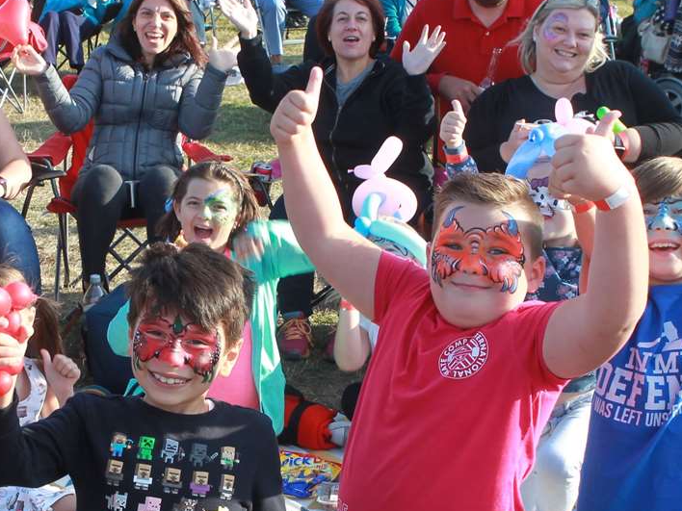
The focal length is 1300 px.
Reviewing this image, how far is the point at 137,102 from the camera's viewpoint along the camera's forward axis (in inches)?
212

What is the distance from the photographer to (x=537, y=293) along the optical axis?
412 centimetres

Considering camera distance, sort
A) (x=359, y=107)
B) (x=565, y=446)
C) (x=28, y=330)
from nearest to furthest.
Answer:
(x=28, y=330) → (x=565, y=446) → (x=359, y=107)

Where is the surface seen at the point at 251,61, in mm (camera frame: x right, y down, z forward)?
(-363, -787, 5294)

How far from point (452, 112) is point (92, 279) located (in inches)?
61.4

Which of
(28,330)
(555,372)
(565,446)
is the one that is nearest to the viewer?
(28,330)

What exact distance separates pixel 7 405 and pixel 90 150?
3.52m

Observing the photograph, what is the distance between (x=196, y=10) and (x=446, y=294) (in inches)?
344

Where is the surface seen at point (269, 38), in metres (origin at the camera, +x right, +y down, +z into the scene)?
(-0.59, -1.77, 10.66)

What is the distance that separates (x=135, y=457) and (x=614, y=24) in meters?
6.63

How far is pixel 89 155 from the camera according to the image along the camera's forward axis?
5.52 metres

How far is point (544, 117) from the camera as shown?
480 centimetres

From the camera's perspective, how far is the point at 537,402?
8.09 ft

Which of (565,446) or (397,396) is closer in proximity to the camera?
(397,396)

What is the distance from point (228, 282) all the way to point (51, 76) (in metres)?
2.89

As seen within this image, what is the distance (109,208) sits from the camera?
523 cm

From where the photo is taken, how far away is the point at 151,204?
17.1ft

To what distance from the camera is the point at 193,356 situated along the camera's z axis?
2.45 m

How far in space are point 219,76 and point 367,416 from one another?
283 cm

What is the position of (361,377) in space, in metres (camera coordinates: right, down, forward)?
(0.08, 0.49, 5.20)

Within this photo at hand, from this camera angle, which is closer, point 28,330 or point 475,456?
point 28,330

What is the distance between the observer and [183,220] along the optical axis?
3919 mm

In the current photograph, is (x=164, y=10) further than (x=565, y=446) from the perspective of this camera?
Yes
